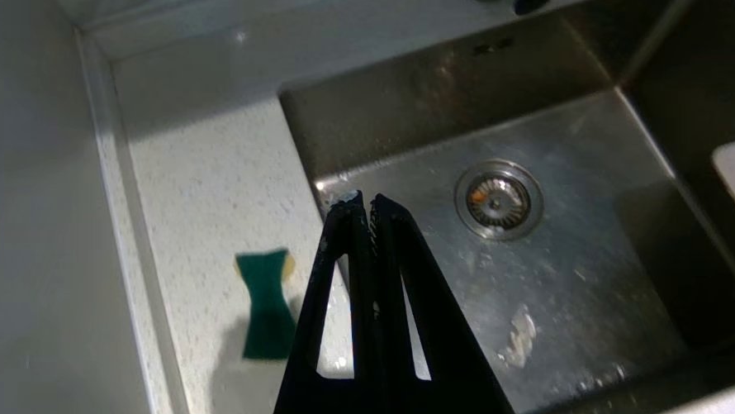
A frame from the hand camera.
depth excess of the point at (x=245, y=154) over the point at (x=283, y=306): 7 centimetres
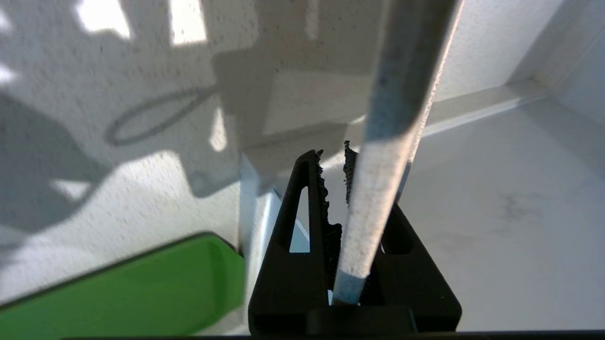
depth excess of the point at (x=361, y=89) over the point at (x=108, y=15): 17 centimetres
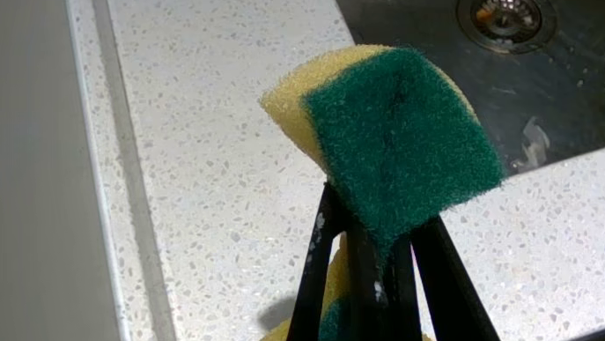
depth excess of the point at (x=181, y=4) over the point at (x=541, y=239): 7 centimetres
